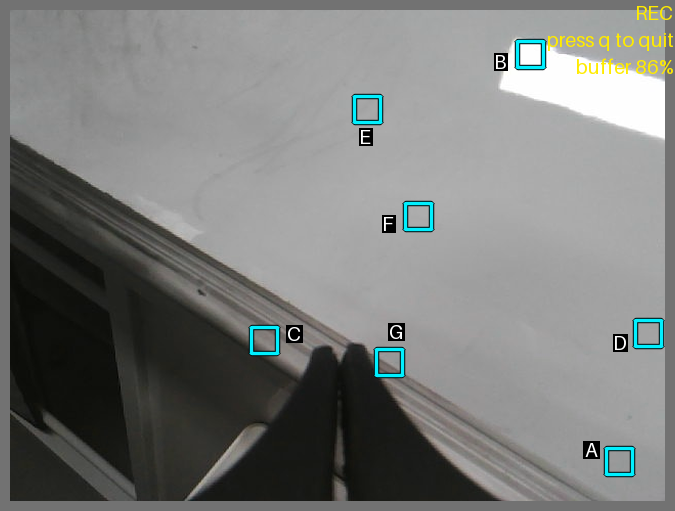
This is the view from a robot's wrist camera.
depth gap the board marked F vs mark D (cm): 2.5
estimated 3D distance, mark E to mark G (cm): 8.9
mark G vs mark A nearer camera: mark A
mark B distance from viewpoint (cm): 16.8
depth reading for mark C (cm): 17.1
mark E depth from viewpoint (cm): 18.1
